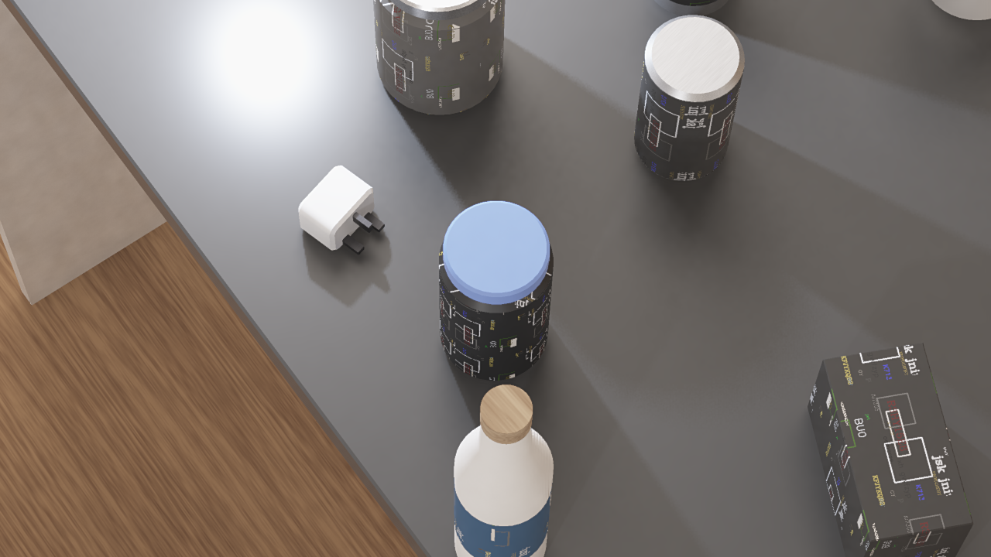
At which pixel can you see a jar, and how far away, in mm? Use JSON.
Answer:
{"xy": [495, 290], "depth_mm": 1593}

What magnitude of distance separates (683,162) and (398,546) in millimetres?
968

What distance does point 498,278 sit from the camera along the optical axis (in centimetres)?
159.6

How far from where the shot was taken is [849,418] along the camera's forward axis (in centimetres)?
161.8

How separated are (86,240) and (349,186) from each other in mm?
1012

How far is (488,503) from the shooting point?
5.003 ft

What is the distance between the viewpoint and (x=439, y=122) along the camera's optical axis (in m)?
1.797

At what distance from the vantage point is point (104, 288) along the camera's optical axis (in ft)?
8.988

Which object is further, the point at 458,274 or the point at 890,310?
the point at 890,310

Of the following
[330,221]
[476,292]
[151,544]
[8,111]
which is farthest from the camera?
[151,544]

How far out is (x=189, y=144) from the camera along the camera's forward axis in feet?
5.863

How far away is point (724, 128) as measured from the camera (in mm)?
1726

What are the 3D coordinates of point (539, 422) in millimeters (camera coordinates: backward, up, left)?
(-1703, -96, -29)

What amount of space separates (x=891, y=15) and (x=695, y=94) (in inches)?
9.38

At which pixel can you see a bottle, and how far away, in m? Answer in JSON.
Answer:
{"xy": [502, 481], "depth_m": 1.508}

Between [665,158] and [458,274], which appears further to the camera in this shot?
[665,158]

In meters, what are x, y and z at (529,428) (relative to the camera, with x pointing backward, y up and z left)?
(-1.468, -0.086, -0.020)

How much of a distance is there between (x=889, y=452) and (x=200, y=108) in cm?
54.5

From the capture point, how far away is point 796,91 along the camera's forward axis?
5.942 feet
